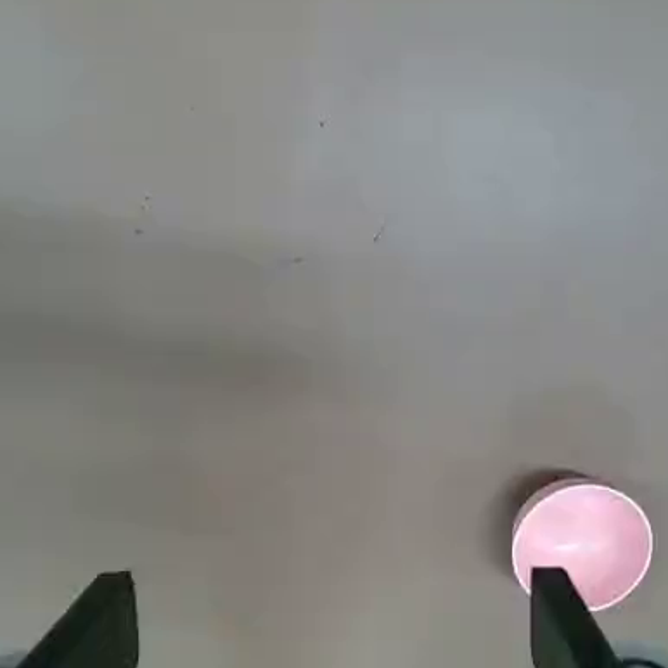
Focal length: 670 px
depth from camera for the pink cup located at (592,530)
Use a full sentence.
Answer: From the lens, the pink cup located at (592,530) is about 0.602 m away.
